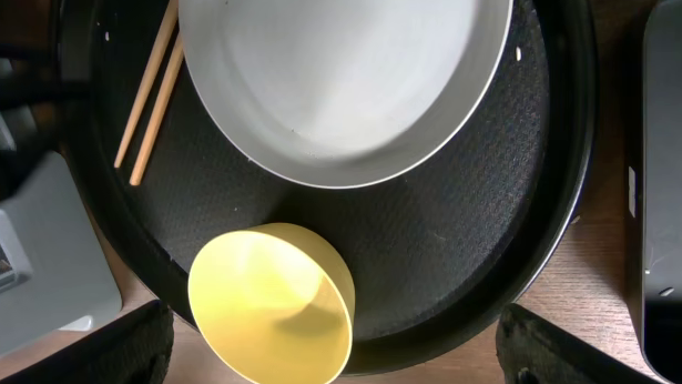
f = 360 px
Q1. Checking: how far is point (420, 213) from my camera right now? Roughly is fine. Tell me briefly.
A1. Point (420, 213) appears at a camera distance of 23 centimetres.

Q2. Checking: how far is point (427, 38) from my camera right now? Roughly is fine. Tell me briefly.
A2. Point (427, 38) appears at a camera distance of 20 centimetres.

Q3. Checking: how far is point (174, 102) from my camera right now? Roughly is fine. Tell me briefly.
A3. Point (174, 102) appears at a camera distance of 26 centimetres.

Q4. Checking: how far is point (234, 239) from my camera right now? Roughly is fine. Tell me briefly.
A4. Point (234, 239) appears at a camera distance of 24 centimetres.

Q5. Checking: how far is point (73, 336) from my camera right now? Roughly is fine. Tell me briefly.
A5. Point (73, 336) appears at a camera distance of 41 centimetres.

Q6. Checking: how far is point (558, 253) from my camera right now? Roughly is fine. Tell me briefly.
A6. Point (558, 253) appears at a camera distance of 21 centimetres.

